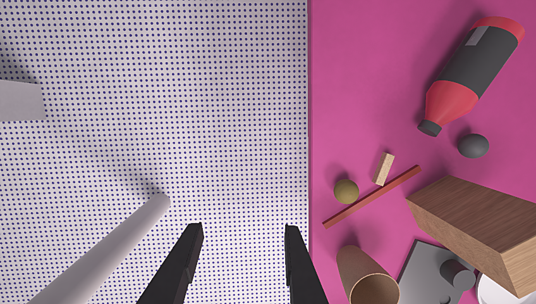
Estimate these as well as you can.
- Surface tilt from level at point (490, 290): 0°
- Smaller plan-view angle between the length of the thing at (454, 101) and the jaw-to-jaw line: 59°
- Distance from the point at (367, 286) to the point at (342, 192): 16 cm
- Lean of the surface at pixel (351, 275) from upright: 4°
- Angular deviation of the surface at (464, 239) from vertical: 0°
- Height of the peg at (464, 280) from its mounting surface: 3 cm
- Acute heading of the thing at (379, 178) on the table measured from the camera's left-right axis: 72°
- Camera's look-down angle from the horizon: 80°
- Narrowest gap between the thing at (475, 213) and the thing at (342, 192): 9 cm
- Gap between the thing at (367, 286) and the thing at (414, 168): 5 cm
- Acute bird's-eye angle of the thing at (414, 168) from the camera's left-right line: 32°
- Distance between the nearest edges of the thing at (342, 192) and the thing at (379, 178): 3 cm
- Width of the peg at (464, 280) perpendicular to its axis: 4 cm
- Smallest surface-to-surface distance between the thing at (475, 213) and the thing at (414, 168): 3 cm
